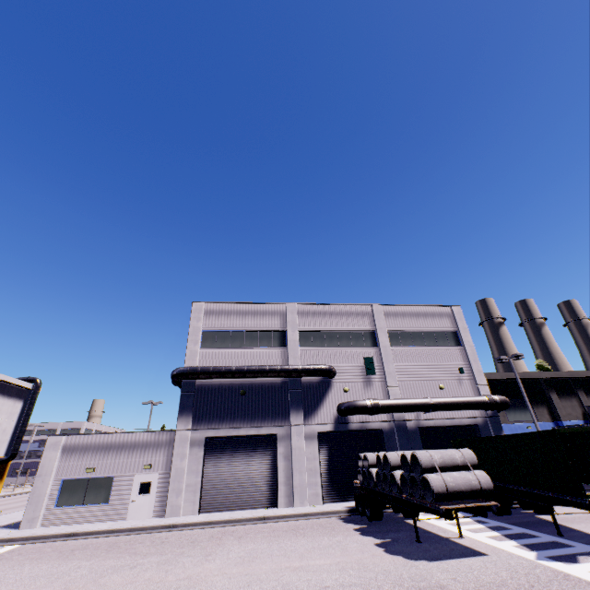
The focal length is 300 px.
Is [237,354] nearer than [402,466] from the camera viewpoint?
No

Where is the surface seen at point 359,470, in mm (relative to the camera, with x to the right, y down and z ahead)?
(3862, 10437, 17531)

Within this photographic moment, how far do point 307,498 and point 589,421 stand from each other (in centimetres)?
3812

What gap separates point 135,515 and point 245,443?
7.52 metres

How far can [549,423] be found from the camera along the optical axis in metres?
35.0

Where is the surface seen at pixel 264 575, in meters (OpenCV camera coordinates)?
(-0.97, 8.81, 9.26)

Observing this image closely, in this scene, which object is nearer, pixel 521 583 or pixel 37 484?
pixel 521 583

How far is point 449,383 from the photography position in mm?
24906

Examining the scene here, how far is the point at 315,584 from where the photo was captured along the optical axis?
846 cm

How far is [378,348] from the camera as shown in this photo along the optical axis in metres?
25.6

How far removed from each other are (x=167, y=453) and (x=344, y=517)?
1202 centimetres

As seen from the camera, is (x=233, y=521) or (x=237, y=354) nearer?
(x=233, y=521)

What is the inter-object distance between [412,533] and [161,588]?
10.2 m

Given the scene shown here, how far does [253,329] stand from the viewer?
24.9 m

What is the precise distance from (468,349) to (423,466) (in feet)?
61.8

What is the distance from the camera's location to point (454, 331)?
1083 inches

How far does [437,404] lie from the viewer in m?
22.3

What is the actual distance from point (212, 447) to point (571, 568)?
18565 mm

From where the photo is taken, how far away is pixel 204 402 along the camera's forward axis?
21.7 meters

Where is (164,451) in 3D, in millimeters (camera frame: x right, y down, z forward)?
(-8823, 10569, 19953)

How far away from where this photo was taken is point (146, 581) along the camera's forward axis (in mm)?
9344

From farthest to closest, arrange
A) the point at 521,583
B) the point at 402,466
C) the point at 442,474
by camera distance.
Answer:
the point at 402,466 > the point at 442,474 > the point at 521,583

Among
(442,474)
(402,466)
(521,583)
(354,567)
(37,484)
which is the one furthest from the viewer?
(37,484)
